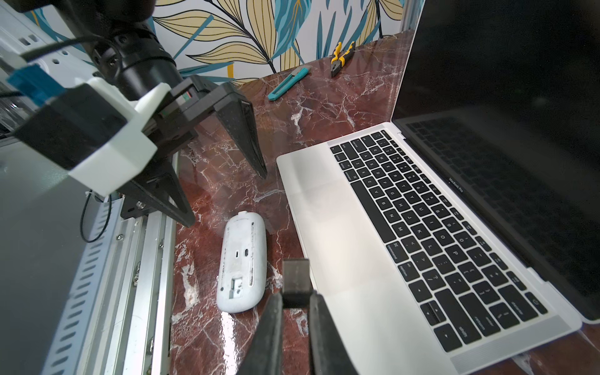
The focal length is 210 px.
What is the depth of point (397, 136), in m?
0.350
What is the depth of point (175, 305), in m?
0.246
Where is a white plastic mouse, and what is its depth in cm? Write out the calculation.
Location: (242, 268)
Edges: (220, 259), (266, 265)
Size in the image = sqrt((266 - 220)**2 + (265 - 259)**2) = 46 px
Physical size ~ 5.4 cm
Distance = focal length * physical size / size in the image = 210 * 5.4 / 46 = 24.7 cm
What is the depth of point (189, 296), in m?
0.251
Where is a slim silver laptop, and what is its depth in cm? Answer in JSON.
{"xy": [444, 206], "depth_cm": 26.2}
